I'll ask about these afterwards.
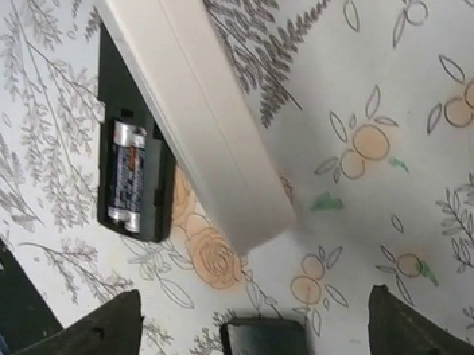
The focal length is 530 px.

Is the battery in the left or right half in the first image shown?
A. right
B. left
B
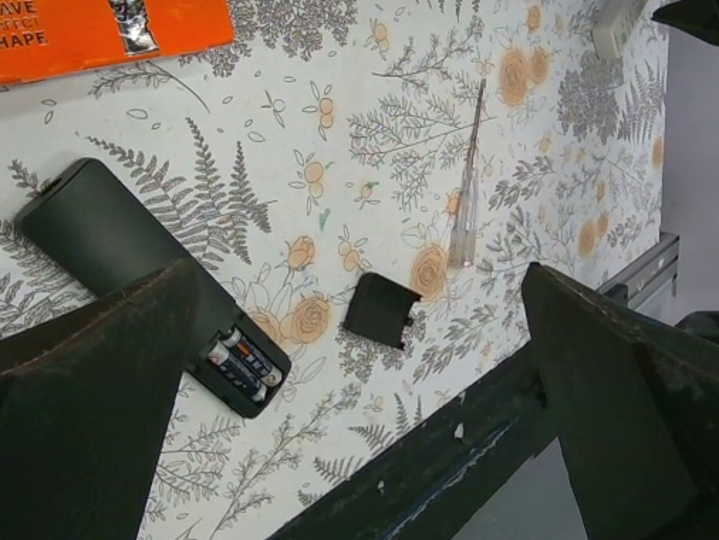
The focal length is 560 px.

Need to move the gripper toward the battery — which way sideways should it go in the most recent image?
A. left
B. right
A
